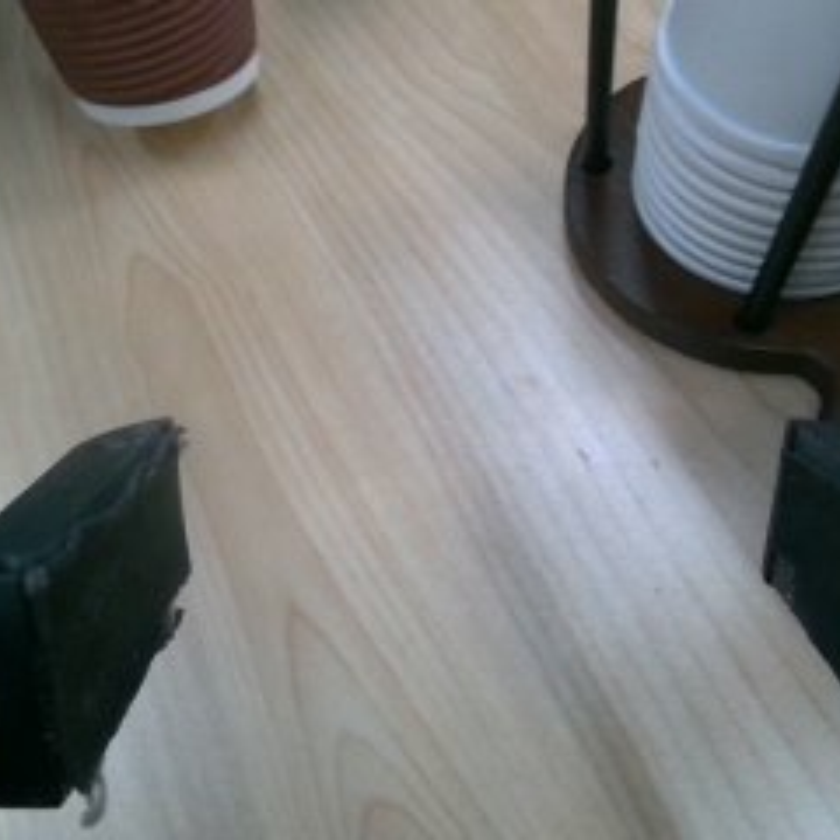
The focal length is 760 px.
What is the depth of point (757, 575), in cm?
17.1
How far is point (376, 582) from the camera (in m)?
0.182
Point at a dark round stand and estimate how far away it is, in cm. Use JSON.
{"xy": [834, 341], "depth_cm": 18.1}
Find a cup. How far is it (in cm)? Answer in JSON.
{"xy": [152, 57], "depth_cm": 21.7}
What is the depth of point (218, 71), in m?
0.230
